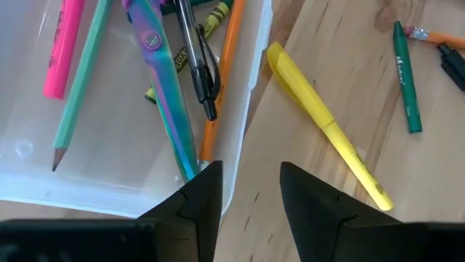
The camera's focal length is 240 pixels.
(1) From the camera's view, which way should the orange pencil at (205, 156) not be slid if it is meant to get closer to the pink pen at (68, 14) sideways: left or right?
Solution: right
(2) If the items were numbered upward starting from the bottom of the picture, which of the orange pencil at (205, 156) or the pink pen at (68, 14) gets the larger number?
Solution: the pink pen
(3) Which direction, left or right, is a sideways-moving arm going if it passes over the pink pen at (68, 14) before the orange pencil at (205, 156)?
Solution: right
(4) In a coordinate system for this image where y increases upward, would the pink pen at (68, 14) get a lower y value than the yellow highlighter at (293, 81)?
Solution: no
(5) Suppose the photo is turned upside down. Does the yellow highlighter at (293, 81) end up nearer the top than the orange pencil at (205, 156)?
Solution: no
